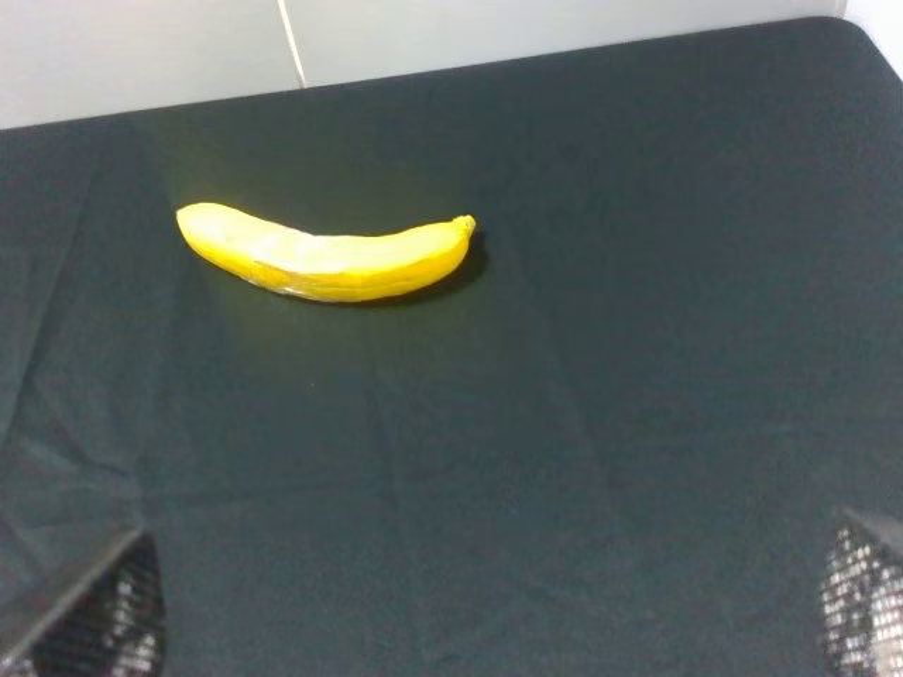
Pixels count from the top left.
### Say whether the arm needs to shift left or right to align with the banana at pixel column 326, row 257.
Left

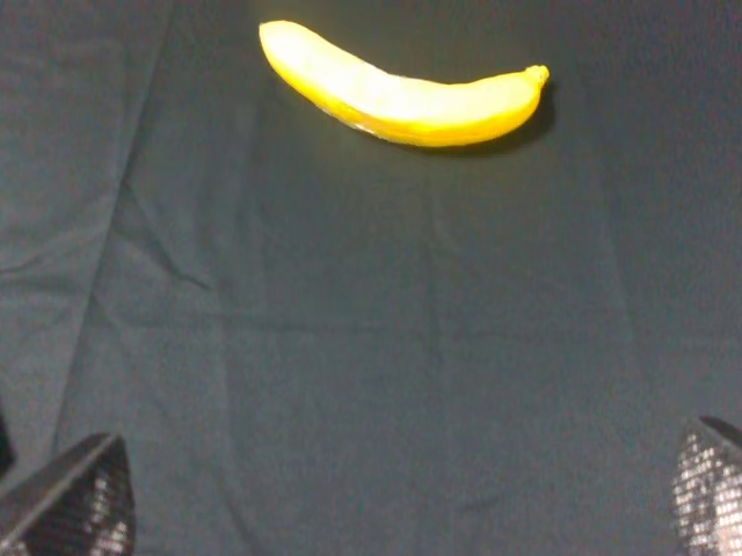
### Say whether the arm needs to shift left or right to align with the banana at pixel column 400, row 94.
Right

